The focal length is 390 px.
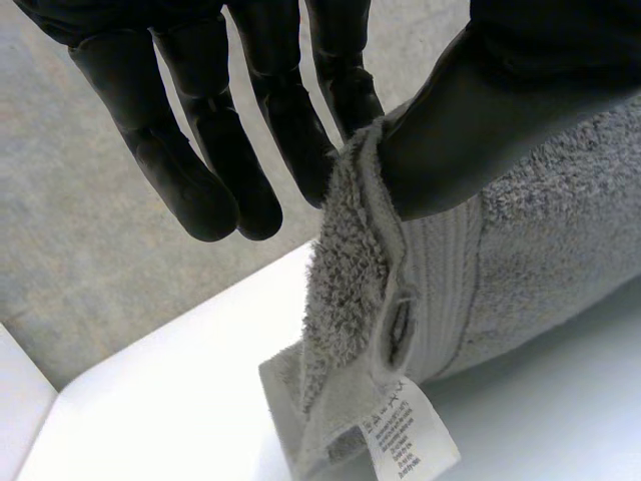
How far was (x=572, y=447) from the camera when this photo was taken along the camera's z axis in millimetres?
245

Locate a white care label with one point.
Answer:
[407,436]

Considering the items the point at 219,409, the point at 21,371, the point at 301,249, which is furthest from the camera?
the point at 301,249

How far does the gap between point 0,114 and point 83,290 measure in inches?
11.45

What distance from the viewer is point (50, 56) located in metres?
0.594

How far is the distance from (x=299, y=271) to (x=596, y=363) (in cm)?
46.5

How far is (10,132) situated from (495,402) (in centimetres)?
72.8

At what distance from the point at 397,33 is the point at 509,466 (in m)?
0.803

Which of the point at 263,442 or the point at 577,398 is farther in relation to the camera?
the point at 263,442

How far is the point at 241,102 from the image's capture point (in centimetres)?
70.9

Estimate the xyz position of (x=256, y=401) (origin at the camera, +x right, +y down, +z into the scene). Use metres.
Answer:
(-0.070, 0.171, 0.424)

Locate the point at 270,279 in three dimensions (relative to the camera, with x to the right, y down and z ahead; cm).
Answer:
(-9.0, 6.3, 70.1)

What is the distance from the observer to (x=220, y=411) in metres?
0.436

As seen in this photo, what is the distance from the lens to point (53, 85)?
0.600 meters

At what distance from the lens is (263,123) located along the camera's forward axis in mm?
729

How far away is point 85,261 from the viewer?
25.53 inches

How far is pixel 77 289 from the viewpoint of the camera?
650 millimetres

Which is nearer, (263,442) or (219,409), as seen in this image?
(263,442)
